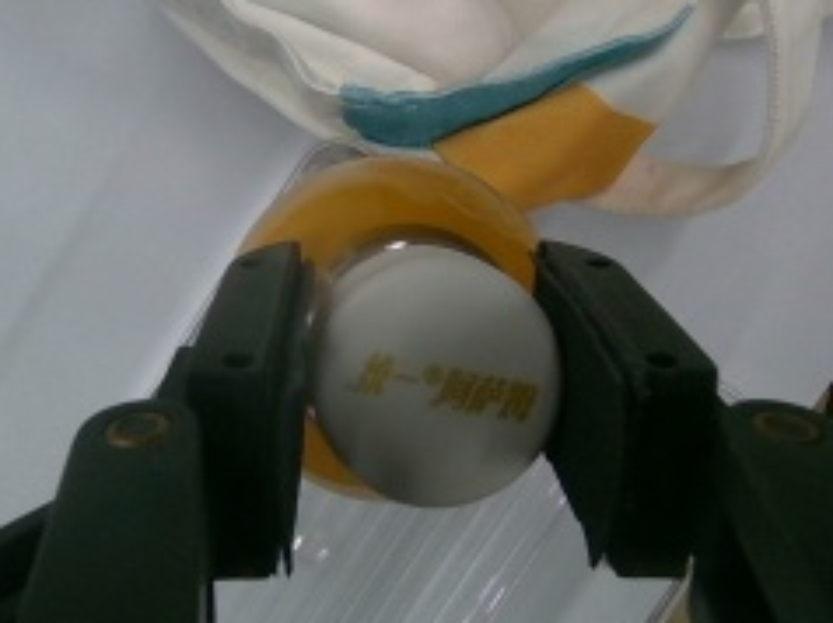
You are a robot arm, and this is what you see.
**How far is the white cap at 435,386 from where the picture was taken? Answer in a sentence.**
Seen from the camera, the white cap at 435,386 lies at a depth of 8.8 centimeters.

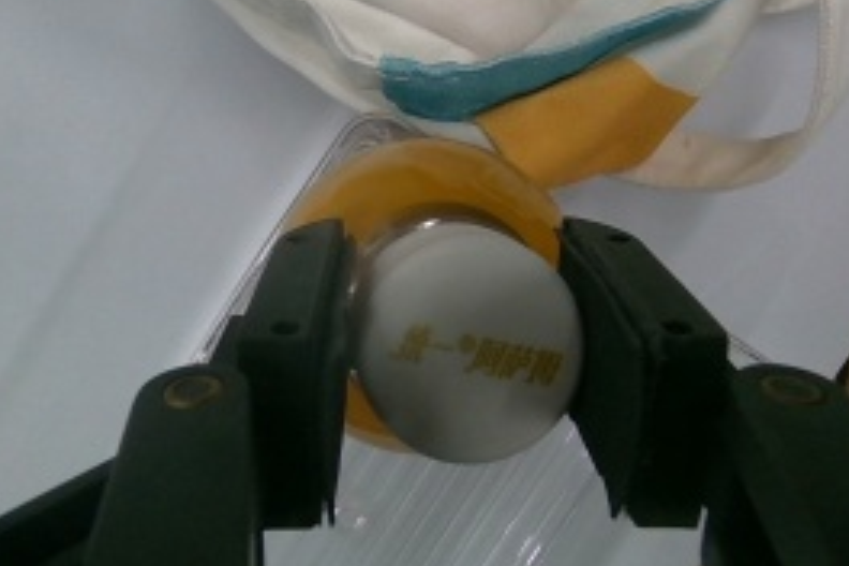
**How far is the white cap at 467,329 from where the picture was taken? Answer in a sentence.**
Seen from the camera, the white cap at 467,329 lies at a depth of 8.8 centimeters.

